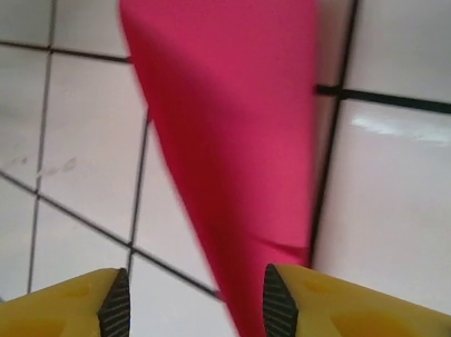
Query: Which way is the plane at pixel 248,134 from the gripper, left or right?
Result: Right
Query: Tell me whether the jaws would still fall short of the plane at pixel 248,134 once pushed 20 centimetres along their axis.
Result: Nope
